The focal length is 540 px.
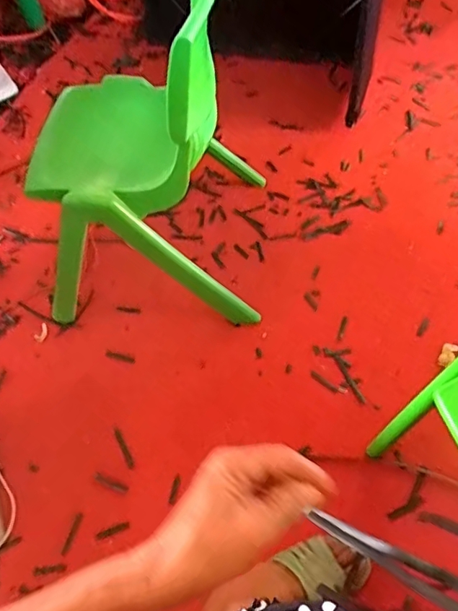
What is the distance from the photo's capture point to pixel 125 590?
29.1cm

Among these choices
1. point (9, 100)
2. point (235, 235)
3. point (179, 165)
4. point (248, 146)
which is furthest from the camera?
point (9, 100)

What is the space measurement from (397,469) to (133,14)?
1482mm

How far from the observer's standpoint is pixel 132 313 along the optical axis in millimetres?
1028

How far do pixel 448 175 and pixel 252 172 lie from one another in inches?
17.43

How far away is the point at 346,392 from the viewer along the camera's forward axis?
2.962ft

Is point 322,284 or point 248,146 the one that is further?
point 248,146

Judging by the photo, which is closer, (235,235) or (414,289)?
(414,289)

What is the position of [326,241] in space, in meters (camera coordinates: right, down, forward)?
(0.201, -0.130, 1.101)

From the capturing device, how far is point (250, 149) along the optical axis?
1.245 meters

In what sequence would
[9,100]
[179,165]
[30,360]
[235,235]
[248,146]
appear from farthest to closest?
[9,100] → [248,146] → [235,235] → [30,360] → [179,165]

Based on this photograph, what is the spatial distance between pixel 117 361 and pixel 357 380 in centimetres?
44.1

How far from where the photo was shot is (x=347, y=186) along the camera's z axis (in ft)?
3.911

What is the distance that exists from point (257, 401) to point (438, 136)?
2.684 ft

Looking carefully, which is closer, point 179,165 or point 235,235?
point 179,165

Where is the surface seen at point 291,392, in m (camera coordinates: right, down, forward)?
(0.107, 0.148, 0.906)

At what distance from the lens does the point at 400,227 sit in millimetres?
1114

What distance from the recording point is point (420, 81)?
4.639 ft

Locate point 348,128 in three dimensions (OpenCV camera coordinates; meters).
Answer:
(0.288, -0.423, 1.292)

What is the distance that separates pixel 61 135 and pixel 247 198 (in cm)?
39.4

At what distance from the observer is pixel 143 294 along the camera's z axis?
1.046 metres

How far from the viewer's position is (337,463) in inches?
32.73

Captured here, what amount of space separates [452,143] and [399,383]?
659mm
